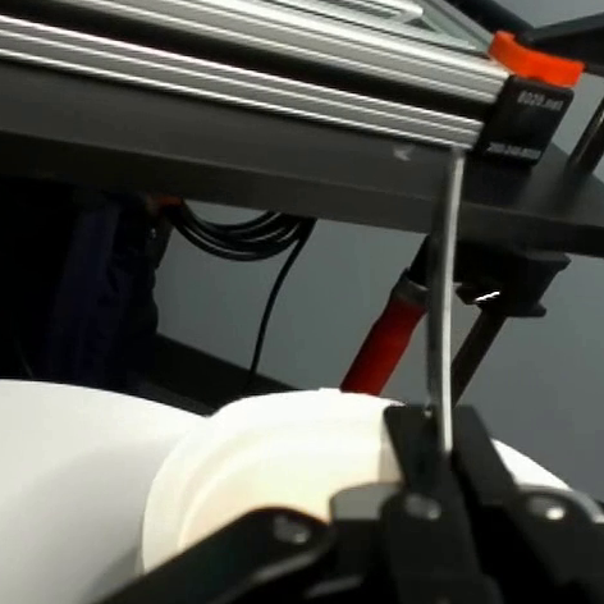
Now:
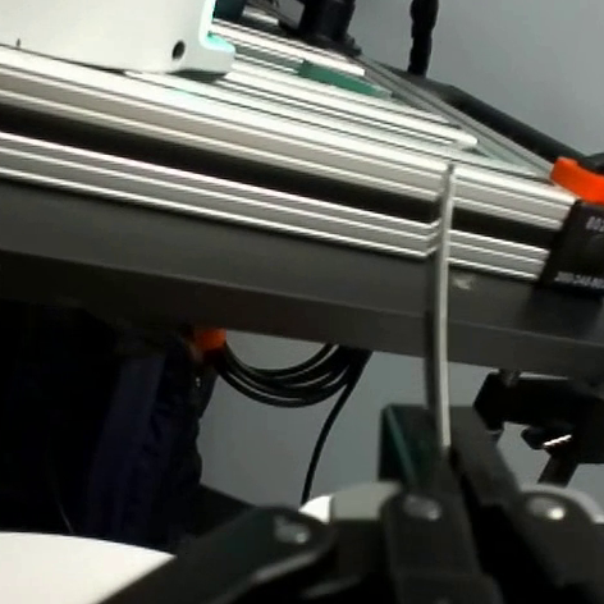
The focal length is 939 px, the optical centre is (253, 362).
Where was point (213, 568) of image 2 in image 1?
on the gripper
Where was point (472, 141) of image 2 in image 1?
[418, 11]
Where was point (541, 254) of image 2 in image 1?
[476, 125]
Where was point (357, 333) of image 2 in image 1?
[311, 204]
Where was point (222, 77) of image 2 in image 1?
out of view
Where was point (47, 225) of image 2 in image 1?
[21, 102]
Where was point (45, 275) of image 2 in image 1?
[22, 152]
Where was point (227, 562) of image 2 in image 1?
on the gripper
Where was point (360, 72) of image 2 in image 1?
out of view
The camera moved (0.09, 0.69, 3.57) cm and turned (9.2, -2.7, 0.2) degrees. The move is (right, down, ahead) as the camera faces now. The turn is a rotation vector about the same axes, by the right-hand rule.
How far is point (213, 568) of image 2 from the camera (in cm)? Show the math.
Match in image 1: it moves with the camera, so can't triangulate
Depth ≈ 11.2 cm
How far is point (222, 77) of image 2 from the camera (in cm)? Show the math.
Match in image 1: out of view, so can't triangulate
Depth ≈ 37.9 cm
